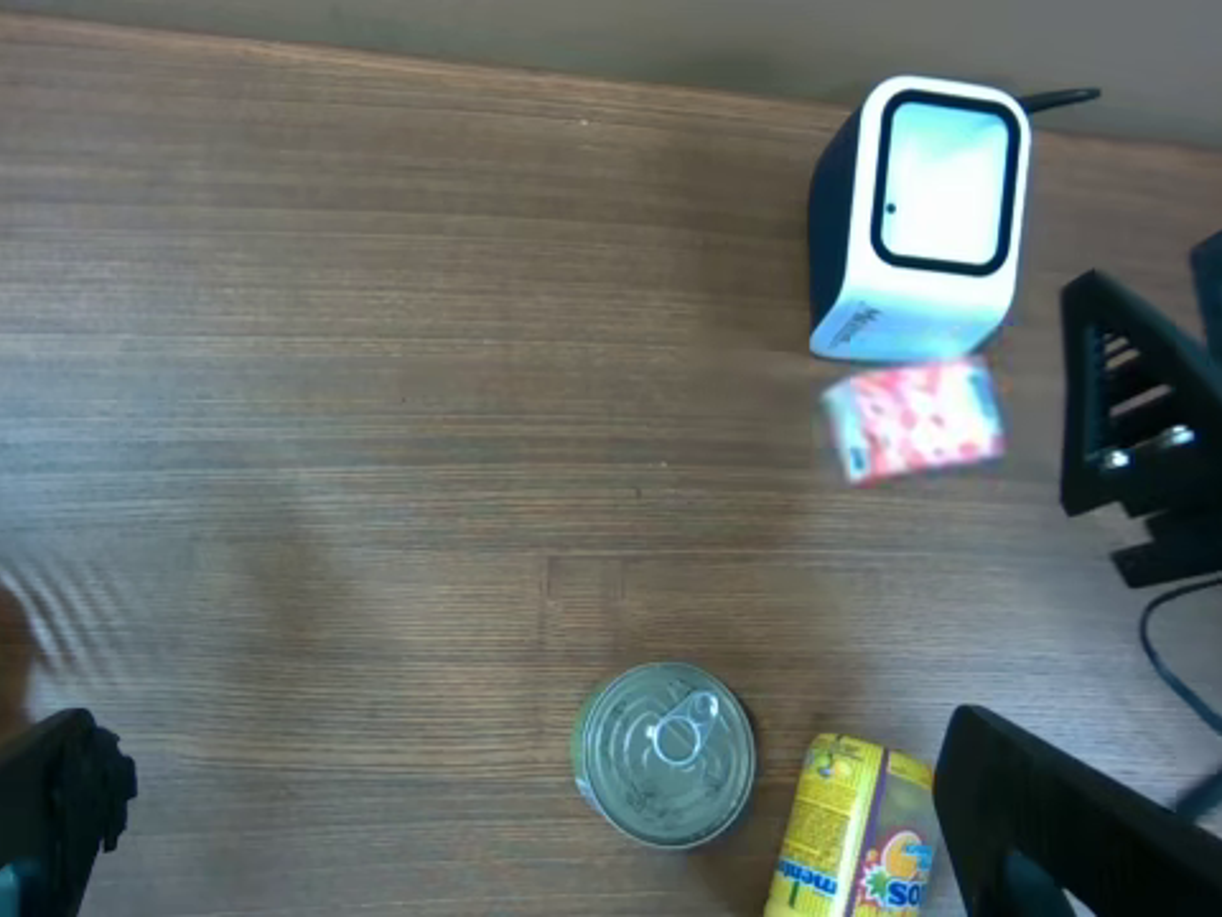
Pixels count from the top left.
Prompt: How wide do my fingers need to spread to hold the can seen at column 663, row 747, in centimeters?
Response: Maybe 7.8 centimetres.

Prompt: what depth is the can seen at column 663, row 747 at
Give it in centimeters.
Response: It's roughly 35.0 centimetres from the lens.

